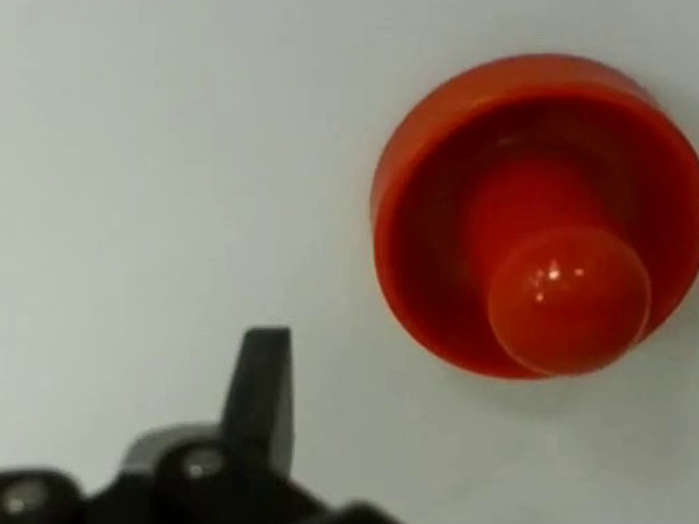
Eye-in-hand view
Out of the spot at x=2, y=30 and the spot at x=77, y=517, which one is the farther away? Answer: spot at x=2, y=30
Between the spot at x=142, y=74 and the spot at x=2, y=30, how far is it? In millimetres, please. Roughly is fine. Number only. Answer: 30
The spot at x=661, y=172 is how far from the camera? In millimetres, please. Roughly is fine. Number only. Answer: 209
